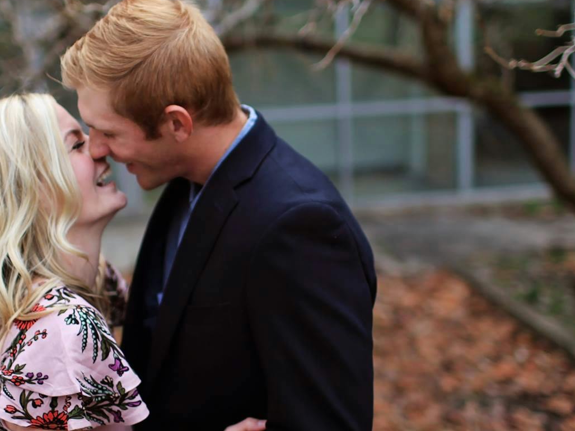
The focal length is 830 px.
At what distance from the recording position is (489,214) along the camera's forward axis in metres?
10.0

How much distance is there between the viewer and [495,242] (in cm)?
866

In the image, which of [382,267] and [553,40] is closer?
[382,267]

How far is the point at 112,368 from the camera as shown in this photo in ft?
5.19

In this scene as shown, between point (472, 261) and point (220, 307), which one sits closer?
point (220, 307)

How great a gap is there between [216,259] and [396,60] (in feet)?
17.2

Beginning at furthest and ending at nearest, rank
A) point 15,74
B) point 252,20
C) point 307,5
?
point 307,5, point 252,20, point 15,74

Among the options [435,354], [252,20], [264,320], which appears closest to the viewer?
[264,320]

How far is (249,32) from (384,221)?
396cm

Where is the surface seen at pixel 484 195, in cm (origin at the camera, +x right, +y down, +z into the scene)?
(248, -25, 1073)

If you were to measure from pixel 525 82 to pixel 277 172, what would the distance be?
942 cm

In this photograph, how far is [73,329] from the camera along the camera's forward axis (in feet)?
5.11

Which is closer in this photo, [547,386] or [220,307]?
[220,307]

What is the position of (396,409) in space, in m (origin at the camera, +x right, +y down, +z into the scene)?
(0.66, 1.19, 5.16)

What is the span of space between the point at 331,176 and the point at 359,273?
896 cm

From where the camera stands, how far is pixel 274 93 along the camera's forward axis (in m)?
10.2

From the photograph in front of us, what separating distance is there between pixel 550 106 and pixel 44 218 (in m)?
9.72

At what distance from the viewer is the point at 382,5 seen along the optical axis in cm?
1007

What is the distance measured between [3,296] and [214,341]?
433mm

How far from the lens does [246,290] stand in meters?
1.53

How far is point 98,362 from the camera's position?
1.56 metres

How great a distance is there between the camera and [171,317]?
5.31 ft

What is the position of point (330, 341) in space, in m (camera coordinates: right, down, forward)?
(0.07, 0.22, 1.48)
